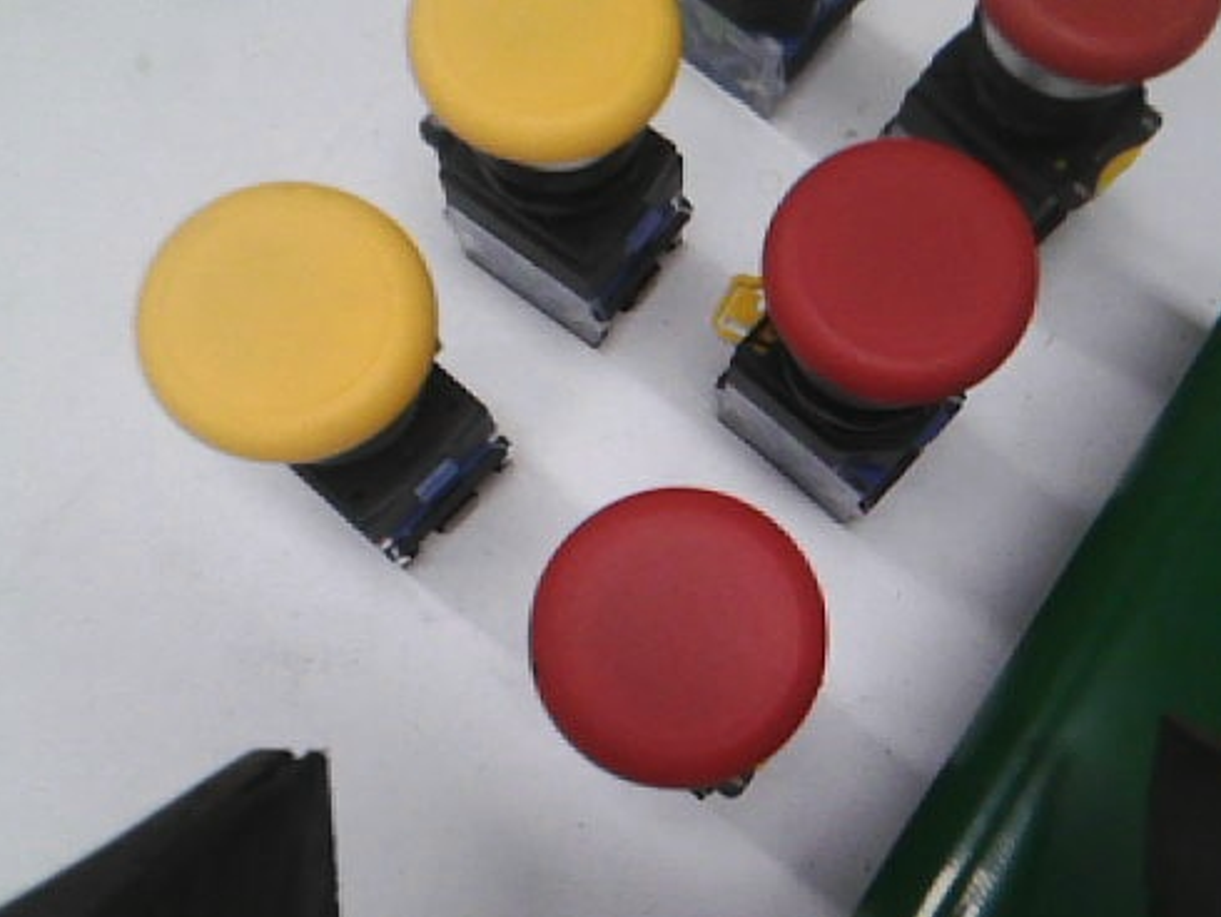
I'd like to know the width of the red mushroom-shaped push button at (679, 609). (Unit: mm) 38
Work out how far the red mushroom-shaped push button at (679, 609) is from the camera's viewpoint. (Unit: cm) 15.6
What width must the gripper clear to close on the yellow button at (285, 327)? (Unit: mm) 37
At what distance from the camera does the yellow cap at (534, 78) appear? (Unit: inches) 6.6
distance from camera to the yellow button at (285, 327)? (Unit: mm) 159
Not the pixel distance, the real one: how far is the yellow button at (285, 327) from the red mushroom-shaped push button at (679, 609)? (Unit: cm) 6.3
